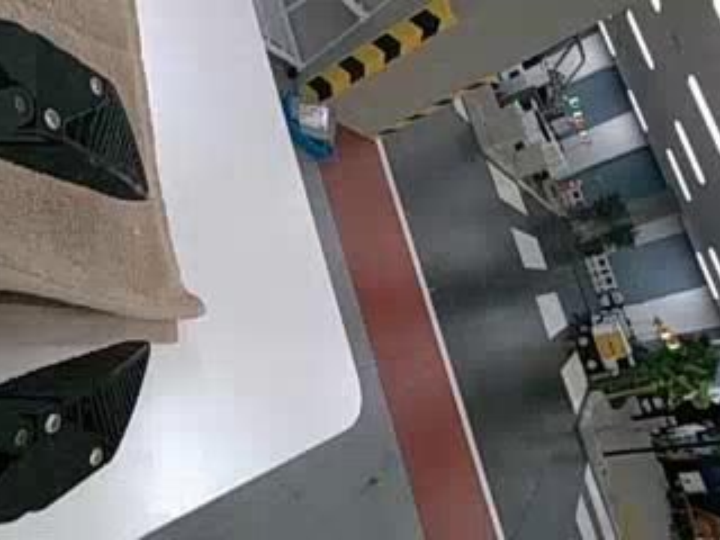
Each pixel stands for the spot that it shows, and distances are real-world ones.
The spot at pixel [311, 223] lies at a distance from the spot at pixel [253, 28] of about 0.23 metres.
The depth of the spot at pixel [311, 223] is 0.50 metres.
In camera coordinates, the spot at pixel [253, 28] has a depth of 0.53 metres.
